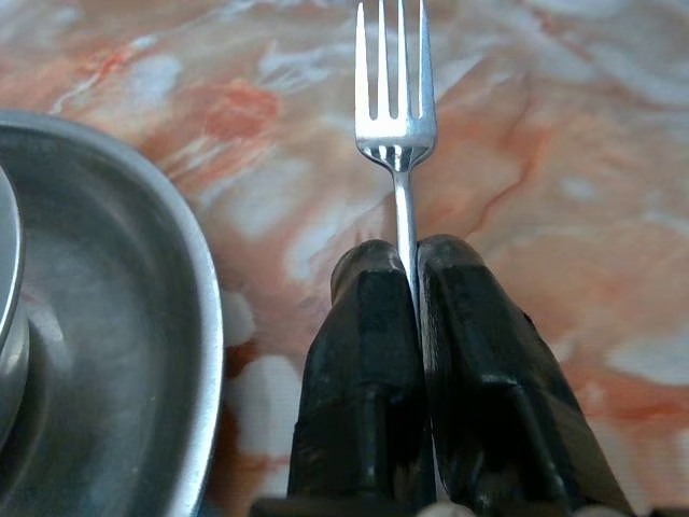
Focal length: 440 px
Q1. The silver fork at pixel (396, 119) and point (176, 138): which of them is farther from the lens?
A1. point (176, 138)

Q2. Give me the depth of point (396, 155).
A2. 13.1 centimetres

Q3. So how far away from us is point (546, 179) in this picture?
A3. 15.9 centimetres

